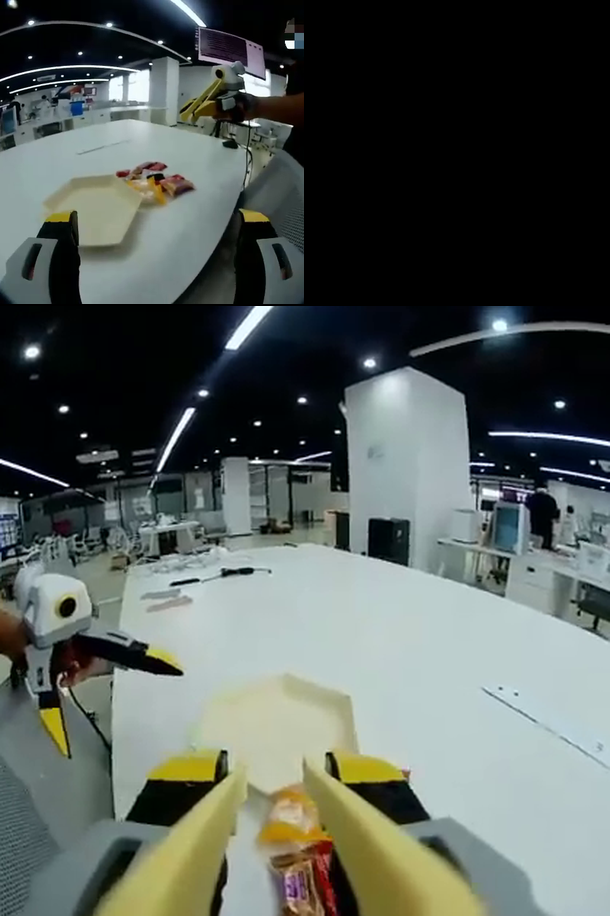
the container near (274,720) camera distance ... 1.3 ft.
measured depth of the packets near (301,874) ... 0.6 ft.
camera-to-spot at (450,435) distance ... 8.8 ft.
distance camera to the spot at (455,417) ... 8.7 ft.
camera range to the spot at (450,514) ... 9.6 ft.
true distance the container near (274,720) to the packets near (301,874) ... 0.8 ft.
